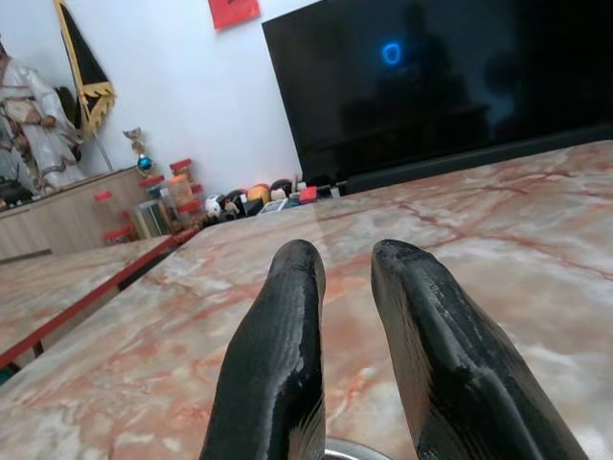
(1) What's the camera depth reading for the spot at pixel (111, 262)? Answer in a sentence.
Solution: Relative to the camera, the spot at pixel (111, 262) sits at a depth of 918mm.
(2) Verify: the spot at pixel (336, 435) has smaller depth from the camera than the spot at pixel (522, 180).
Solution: yes
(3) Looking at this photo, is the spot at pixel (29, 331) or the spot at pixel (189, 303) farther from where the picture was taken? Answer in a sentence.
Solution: Of the spot at pixel (29, 331) and the spot at pixel (189, 303), the one with the larger depth is the spot at pixel (29, 331).
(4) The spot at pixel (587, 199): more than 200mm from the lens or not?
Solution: yes
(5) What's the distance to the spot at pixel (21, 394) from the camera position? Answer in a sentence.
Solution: From the lens, the spot at pixel (21, 394) is about 439mm away.
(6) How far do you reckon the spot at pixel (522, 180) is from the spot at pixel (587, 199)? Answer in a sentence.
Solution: The distance from the spot at pixel (522, 180) to the spot at pixel (587, 199) is 146mm.
